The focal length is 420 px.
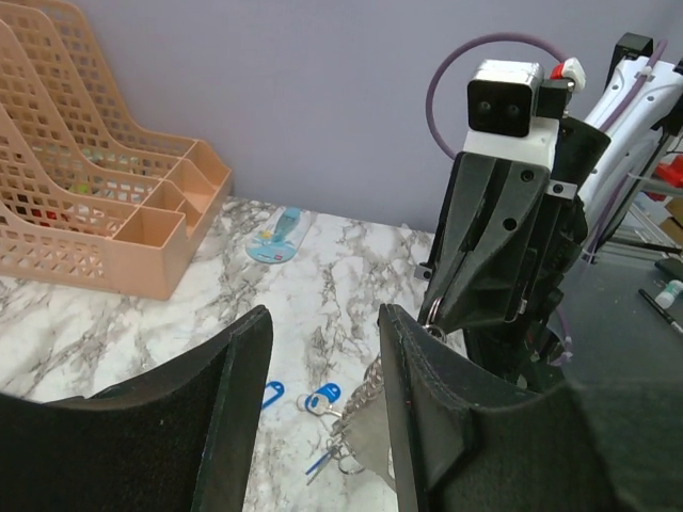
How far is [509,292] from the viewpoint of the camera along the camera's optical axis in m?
0.263

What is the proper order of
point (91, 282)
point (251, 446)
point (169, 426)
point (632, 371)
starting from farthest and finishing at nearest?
point (632, 371) → point (91, 282) → point (251, 446) → point (169, 426)

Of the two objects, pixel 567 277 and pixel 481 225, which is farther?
pixel 567 277

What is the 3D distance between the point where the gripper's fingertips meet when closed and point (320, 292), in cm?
47.5

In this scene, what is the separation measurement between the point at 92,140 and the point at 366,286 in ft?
1.704

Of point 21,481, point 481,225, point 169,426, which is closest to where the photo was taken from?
point 21,481

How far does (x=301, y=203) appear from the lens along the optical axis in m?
0.833

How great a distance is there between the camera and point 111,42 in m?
0.675

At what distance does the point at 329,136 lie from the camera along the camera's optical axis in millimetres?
749

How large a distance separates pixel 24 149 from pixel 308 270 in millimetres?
405

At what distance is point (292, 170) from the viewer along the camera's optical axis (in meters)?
0.792

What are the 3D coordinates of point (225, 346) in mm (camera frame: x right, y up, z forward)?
(-29, -20, 101)

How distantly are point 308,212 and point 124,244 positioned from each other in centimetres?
35.8

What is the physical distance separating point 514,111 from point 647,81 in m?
0.260

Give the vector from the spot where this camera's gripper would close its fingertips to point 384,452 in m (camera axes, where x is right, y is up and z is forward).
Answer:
(0.031, -0.097, 0.103)

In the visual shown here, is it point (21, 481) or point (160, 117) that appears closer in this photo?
point (21, 481)

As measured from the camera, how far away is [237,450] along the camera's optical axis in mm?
97

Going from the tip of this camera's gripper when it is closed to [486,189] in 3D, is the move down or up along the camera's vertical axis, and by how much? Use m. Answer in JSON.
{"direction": "up", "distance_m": 0.062}

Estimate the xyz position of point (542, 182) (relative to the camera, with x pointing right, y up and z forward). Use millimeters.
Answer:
(115, 46, 243)

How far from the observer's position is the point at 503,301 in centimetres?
26.4

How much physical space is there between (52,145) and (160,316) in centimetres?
32.0

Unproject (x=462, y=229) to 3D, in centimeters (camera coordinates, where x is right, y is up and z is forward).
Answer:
(6.9, 1.9, 24.6)

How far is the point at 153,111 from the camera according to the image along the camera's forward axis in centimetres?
74.1

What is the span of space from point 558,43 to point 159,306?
702mm

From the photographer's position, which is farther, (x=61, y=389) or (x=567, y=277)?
(x=567, y=277)

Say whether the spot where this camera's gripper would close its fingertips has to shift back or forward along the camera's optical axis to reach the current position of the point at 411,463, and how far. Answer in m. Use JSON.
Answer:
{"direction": "back", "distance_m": 0.066}

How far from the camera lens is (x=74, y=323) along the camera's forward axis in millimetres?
499
